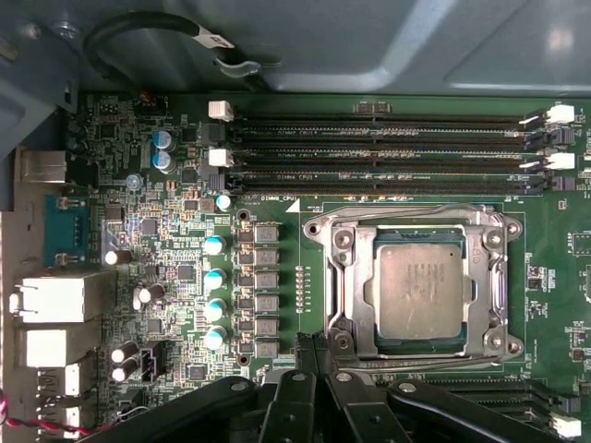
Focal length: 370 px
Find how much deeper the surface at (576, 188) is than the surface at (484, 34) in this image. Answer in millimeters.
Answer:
52
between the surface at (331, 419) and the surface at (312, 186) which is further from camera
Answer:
surface at (312, 186)
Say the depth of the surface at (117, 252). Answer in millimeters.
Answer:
160
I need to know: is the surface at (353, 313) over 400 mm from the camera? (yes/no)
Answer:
No
